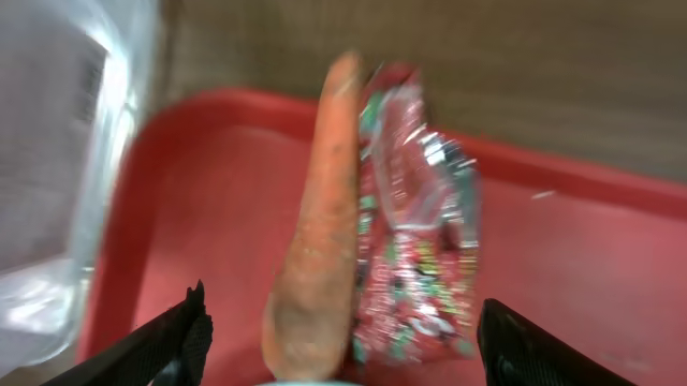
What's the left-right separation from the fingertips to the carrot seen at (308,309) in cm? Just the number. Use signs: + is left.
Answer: 1.3
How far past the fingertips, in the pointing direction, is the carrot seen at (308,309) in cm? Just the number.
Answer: 2.8
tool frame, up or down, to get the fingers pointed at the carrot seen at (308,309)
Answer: down
